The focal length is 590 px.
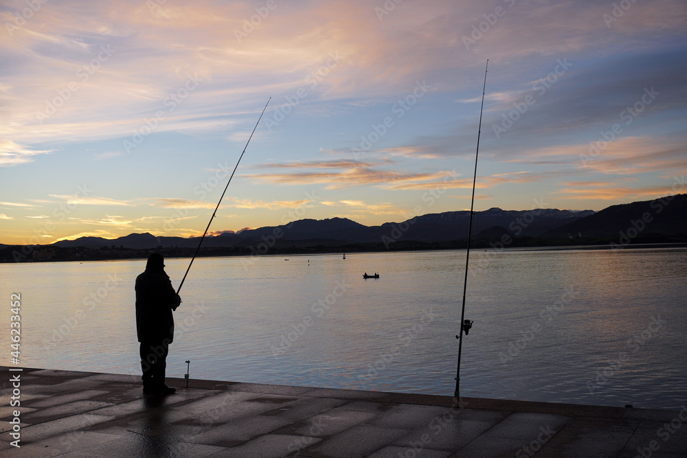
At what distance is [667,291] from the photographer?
43.1 m

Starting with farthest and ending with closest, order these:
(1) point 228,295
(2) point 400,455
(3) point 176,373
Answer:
(1) point 228,295 → (3) point 176,373 → (2) point 400,455

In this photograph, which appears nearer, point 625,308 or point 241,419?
point 241,419

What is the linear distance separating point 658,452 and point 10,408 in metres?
6.74

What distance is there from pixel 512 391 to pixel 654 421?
29.4 ft

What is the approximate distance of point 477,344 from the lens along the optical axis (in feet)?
73.7

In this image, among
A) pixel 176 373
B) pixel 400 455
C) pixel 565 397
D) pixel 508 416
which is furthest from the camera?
pixel 176 373

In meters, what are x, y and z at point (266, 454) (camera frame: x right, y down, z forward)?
(-0.68, 1.99, 5.18)

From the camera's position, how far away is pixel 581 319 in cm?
2922

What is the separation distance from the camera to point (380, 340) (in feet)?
77.3

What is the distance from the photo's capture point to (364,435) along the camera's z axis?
5.62m

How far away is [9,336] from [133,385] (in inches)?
822

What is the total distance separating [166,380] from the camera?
8.41 meters

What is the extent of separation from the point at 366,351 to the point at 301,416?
14746 mm

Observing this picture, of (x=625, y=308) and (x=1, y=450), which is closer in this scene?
(x=1, y=450)

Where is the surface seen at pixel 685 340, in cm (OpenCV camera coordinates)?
(1277, 418, 2192)

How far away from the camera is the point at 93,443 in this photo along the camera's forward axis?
5.54 metres

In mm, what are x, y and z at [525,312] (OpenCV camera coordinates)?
(10152, 4665, 32719)

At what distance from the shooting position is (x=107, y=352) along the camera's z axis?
70.3 ft

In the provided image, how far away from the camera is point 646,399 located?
43.9 ft

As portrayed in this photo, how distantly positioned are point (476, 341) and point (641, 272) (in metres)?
54.3

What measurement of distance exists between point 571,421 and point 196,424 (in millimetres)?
3817

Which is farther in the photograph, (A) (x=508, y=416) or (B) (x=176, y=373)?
(B) (x=176, y=373)
